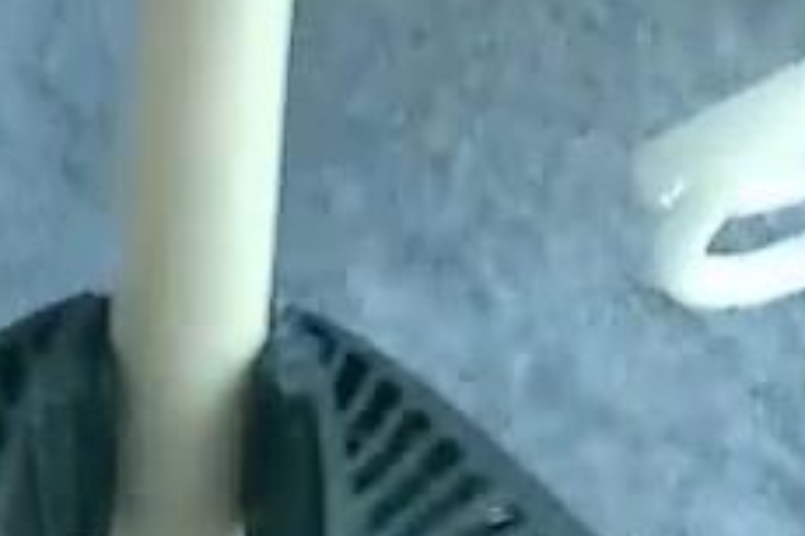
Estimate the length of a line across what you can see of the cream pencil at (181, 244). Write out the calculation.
Real size ≈ 1.1 cm
Endpoints: (127, 239), (274, 254)
Size in pixels = √((274 - 127)² + (254 - 239)²) = 148 px
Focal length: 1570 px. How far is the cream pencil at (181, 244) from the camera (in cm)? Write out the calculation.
Depth = focal length × real size / size in pixels = 1570 × 1.1 / 148 = 11.7 cm
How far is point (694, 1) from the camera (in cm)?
30.4
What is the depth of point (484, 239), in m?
0.28
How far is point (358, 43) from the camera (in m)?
0.30
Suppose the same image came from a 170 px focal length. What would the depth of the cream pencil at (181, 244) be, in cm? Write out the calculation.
Depth = focal length × real size / size in pixels = 170 × 1.1 / 148 = 1.3 cm
